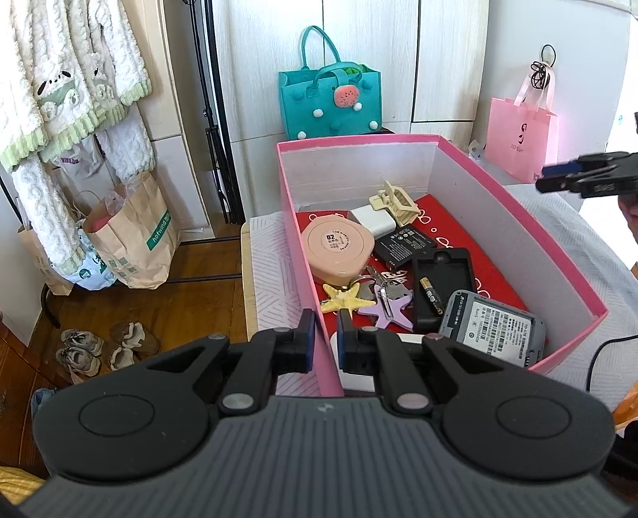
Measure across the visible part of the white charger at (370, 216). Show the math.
Actual size: about 4.6 cm
Endpoints: (359, 207), (390, 233)
Size in the image = sqrt((390 - 359)^2 + (233 - 207)^2) = 40 px
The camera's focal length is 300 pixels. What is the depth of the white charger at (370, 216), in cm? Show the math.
Depth = focal length * actual size / size in the image = 300 * 4.6 / 40 = 34.5 cm
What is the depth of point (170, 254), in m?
0.977
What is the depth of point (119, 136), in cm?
80.2
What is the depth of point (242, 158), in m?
1.003
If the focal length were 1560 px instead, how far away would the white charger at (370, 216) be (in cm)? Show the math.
Depth = focal length * actual size / size in the image = 1560 * 4.6 / 40 = 179.4 cm
